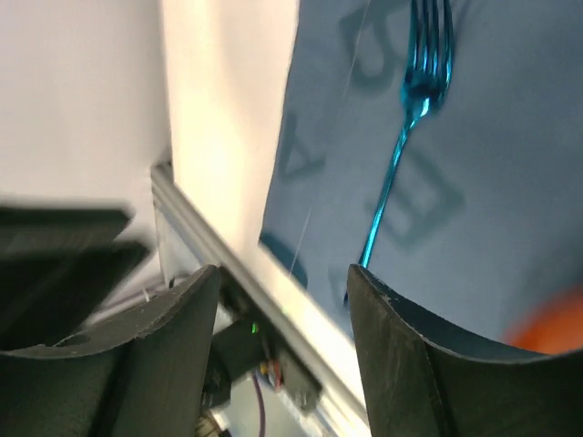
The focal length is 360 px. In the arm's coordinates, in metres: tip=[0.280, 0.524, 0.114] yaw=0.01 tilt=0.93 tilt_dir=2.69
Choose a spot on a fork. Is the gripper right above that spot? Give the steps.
Fork: at (428, 73)
Spot straight below the gripper: (412, 205)
Gap right in the image ≈ -0.002 m
Gap up in the image ≈ 0.070 m
Image right, in the arm's axes = (cos(yaw), sin(yaw)) = (cos(0.01), sin(0.01)) = (1.000, 0.010)
Image up, in the arm's axes = (-sin(yaw), cos(yaw)) = (-0.010, 1.000)
Move = gap right · image right + gap up · image up = -0.002 · (1.000, 0.010) + 0.070 · (-0.010, 1.000) = (-0.003, 0.070) m
Target = tip + move = (0.280, 0.524) + (-0.003, 0.070) = (0.277, 0.594) m
Distance to move = √((-0.003)² + 0.070²) = 0.070 m
Lined up (within 0.02 m)? 0.070 ≥ 0.02, so no
